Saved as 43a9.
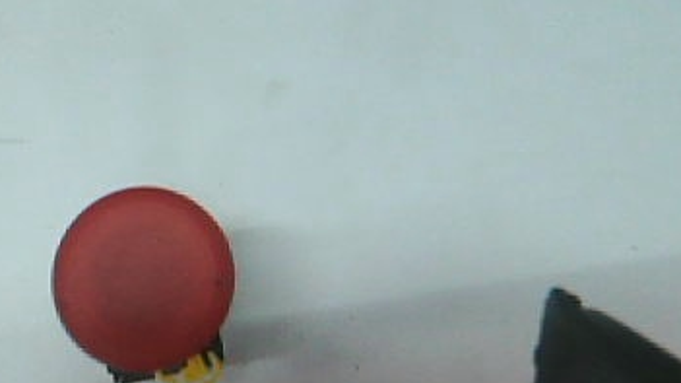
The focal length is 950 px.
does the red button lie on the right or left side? left
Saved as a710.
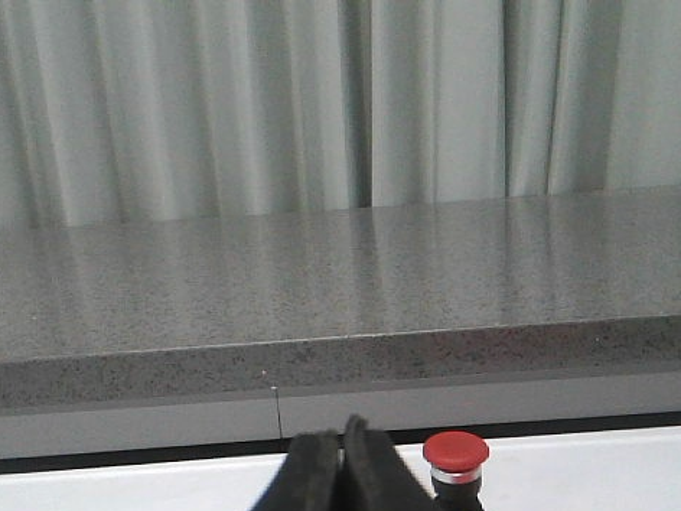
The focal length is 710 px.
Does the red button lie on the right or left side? right
